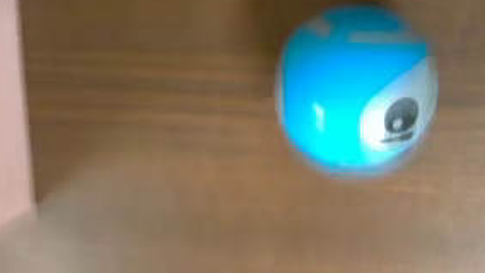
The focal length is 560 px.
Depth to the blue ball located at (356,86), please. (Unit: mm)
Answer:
181mm
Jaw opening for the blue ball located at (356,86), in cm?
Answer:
5.5cm
